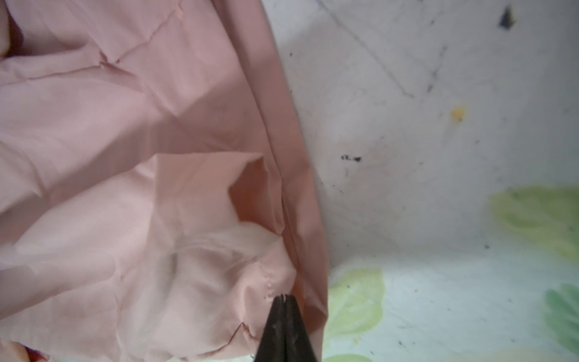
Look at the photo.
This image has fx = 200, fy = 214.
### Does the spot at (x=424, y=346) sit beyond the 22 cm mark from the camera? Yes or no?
No.

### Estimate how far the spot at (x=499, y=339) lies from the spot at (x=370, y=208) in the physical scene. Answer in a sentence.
A string stretched from the spot at (x=370, y=208) to the spot at (x=499, y=339) would measure 8.0 cm.

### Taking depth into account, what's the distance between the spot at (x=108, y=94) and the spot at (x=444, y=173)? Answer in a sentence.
The vector from the spot at (x=108, y=94) to the spot at (x=444, y=173) has a length of 16.5 cm.

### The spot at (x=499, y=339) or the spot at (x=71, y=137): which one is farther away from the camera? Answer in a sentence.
Checking the spot at (x=499, y=339) against the spot at (x=71, y=137), the farther from the camera turns out to be the spot at (x=71, y=137).

